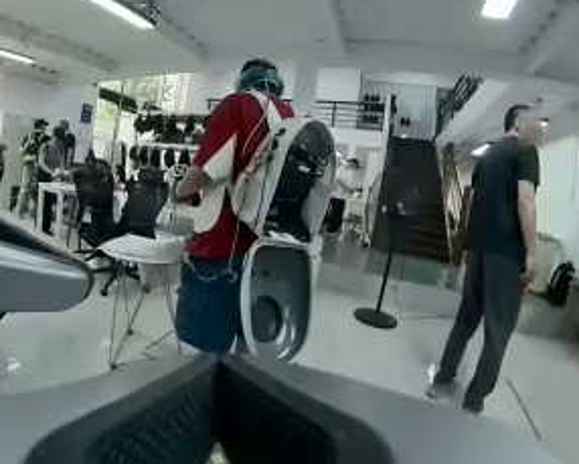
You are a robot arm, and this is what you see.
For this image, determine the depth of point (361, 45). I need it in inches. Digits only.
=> 126.1
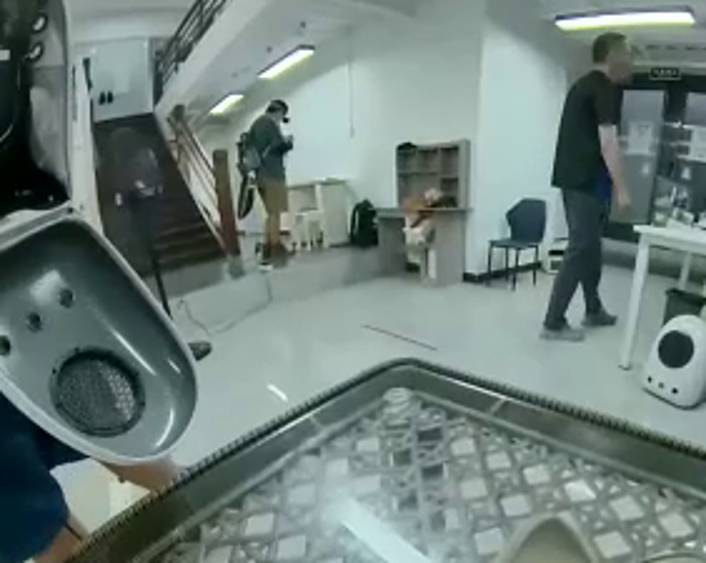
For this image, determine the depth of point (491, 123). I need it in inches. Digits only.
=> 132.0
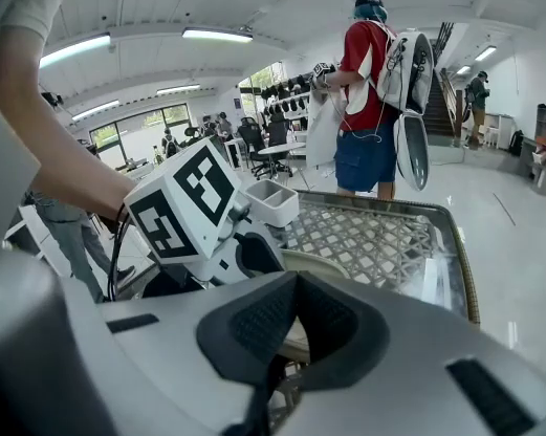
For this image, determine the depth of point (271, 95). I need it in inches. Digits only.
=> 118.8
